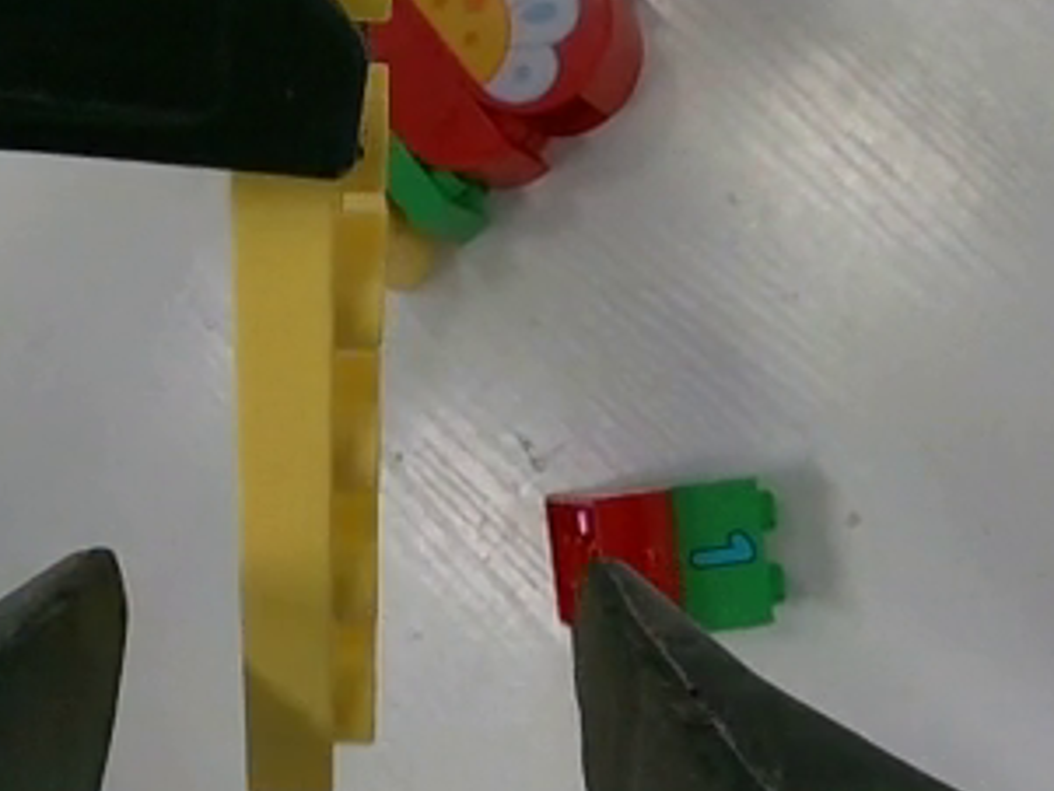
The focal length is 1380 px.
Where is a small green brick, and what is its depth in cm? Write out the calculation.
Location: (733, 582)
Endpoints: (721, 481), (737, 627)
Size in the image = √((737 − 721)² + (627 − 481)²) = 147 px
Actual size ≈ 3.1 cm
Depth = focal length × actual size ÷ size in the image = 1380 × 3.1 ÷ 147 = 29.1 cm
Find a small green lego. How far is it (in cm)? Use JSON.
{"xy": [446, 204], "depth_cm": 31.5}
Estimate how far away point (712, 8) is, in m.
0.319
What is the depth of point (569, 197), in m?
0.333
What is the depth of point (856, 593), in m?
0.308
